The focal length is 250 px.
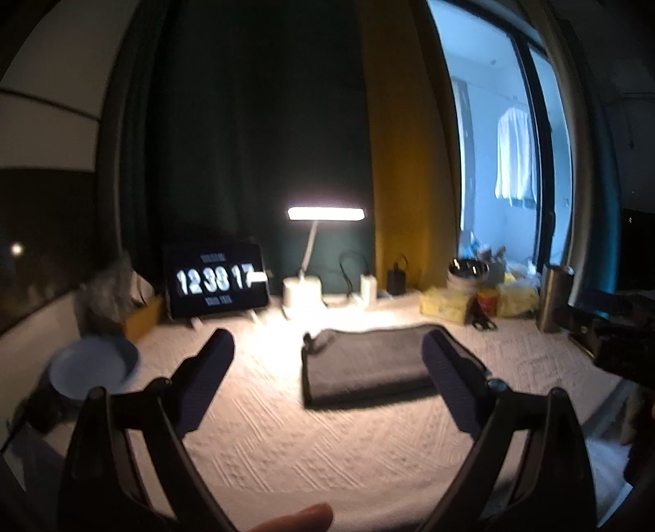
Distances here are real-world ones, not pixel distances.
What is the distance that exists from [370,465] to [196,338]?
41.1 centimetres

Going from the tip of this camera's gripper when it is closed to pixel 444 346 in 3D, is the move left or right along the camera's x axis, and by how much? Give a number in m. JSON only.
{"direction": "right", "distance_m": 0.050}

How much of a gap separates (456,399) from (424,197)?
0.631m

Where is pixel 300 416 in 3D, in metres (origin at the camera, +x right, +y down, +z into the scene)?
(-0.032, 0.202, 0.288)

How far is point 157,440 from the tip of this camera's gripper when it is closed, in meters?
0.099

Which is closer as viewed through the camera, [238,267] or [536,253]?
[238,267]

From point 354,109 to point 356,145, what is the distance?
0.333ft

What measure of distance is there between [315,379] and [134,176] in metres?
0.636

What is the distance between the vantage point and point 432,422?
0.261m

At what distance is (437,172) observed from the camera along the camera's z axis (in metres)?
0.595

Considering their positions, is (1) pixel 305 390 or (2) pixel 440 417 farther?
(1) pixel 305 390

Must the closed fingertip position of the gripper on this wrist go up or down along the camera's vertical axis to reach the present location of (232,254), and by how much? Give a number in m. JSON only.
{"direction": "up", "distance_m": 0.059}

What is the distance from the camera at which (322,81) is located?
523mm

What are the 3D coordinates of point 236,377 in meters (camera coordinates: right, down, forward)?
(-0.144, 0.183, 0.357)

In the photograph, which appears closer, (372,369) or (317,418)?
(317,418)

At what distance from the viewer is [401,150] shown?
1.975ft

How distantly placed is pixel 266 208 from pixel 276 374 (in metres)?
0.410

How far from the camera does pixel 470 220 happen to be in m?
2.246

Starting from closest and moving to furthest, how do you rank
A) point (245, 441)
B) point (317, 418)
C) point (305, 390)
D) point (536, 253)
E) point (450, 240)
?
point (245, 441), point (317, 418), point (305, 390), point (450, 240), point (536, 253)

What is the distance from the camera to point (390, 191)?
25.19 inches

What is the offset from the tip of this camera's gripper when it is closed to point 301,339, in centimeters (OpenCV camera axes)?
(-4.7, 11.7, 35.7)

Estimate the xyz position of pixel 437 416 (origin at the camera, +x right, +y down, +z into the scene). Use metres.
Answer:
(0.153, 0.206, 0.268)

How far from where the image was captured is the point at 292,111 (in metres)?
0.542

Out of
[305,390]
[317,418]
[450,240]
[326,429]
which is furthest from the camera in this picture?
[450,240]

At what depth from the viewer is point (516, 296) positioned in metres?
0.486

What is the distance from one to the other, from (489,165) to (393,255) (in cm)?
217.7

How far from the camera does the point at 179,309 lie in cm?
49.7
